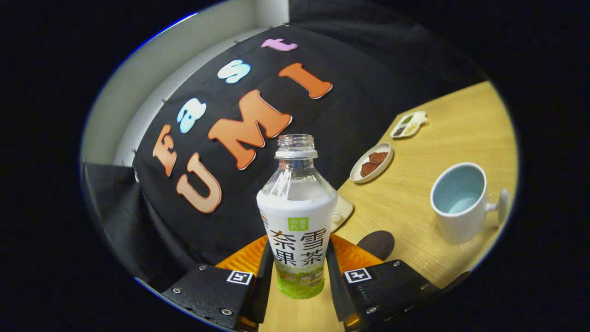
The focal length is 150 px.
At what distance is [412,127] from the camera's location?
0.42 m

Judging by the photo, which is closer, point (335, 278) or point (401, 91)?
point (335, 278)

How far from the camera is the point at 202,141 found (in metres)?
0.65

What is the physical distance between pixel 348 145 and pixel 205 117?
754mm

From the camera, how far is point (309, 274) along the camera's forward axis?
0.347 feet

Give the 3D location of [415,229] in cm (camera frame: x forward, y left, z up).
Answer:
(17.9, -19.7, -11.2)

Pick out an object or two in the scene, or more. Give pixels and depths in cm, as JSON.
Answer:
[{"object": "light wooden table", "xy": [415, 193], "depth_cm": 24.3}, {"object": "dark round coaster", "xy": [377, 243], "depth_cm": 22.7}]

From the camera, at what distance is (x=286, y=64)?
25.64 inches

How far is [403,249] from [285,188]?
0.23 meters

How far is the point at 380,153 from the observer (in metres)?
0.49

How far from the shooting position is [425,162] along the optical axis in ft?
0.90

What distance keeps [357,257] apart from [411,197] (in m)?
0.24

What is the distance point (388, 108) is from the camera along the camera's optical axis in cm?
66.6

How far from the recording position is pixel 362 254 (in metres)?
0.09

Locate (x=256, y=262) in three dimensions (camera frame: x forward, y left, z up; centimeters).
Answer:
(8.8, 3.1, -7.5)

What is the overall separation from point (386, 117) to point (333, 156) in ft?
1.35

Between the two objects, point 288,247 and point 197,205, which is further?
point 197,205

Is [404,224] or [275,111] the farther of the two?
[275,111]
